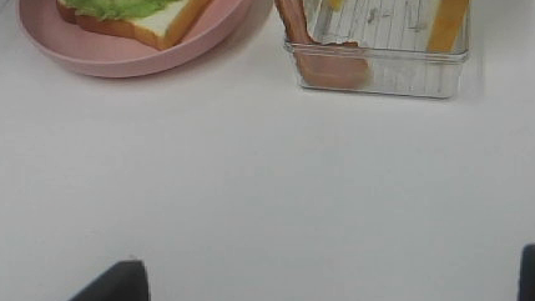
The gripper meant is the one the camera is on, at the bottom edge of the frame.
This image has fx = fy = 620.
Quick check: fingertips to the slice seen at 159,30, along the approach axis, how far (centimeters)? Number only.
40
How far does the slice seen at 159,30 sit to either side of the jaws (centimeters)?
13 left
